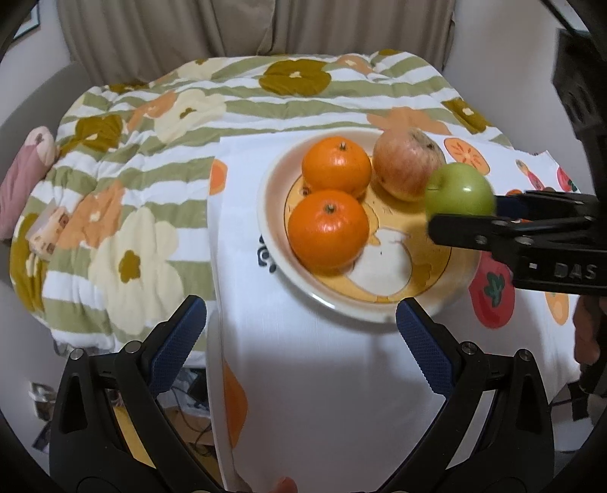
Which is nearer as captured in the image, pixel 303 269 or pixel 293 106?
pixel 303 269

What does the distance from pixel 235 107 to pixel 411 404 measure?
29.71 inches

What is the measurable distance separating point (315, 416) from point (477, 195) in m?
0.180

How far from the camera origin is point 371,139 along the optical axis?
0.235m

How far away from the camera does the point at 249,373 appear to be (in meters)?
0.140

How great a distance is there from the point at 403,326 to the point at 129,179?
0.695 m

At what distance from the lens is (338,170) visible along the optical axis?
177 mm

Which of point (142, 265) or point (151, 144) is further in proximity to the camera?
point (151, 144)

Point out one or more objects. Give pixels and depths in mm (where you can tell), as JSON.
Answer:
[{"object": "green apple", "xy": [459, 191], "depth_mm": 117}, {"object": "pink cushion", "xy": [22, 178]}, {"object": "white fruit-print cloth", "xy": [323, 379], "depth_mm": 141}, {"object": "flowered quilt", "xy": [132, 151], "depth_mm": 554}, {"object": "reddish apple", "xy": [406, 167], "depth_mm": 170}]

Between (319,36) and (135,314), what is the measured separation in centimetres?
135.9

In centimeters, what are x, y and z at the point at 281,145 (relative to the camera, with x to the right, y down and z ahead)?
(-2.5, -10.6, 27.1)

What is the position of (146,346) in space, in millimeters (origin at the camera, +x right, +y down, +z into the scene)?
(-57, 42, 64)

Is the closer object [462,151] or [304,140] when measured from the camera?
[304,140]

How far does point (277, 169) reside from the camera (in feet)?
0.658

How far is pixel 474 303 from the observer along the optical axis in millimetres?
165

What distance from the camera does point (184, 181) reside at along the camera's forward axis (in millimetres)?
500

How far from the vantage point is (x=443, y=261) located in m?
0.180

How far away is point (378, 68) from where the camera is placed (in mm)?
873
